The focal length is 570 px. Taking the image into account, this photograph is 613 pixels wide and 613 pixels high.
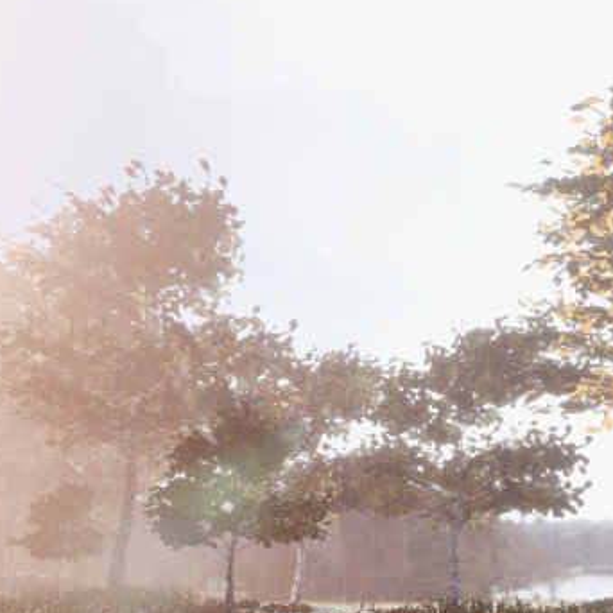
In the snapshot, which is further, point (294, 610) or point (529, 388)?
point (529, 388)

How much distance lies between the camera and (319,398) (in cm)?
4405

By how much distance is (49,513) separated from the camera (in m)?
38.5

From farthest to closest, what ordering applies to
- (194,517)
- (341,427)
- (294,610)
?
(341,427) → (294,610) → (194,517)

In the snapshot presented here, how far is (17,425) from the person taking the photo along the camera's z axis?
51.2m

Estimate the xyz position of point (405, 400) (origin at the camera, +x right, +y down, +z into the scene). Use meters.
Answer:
(6.90, 6.74, 38.58)

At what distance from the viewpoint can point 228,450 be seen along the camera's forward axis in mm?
22005

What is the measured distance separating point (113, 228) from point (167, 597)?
2221 cm

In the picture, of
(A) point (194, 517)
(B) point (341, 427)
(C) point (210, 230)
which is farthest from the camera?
(B) point (341, 427)

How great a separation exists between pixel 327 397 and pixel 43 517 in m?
22.0

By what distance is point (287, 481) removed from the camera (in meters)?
40.6

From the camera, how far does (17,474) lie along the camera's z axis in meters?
50.4

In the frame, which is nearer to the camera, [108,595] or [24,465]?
[108,595]

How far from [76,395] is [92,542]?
13862mm

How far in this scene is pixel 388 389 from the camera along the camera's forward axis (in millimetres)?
38923

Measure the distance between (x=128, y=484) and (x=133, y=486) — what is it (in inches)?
14.1

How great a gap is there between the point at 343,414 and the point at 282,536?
24678 millimetres

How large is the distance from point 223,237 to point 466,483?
2366 cm

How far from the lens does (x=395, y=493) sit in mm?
36576

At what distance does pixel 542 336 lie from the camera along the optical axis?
37.7 meters

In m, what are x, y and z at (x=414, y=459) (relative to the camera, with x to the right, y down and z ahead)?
(6.54, 9.37, 33.00)

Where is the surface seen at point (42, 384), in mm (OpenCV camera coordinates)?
(-14421, 4588, 31817)
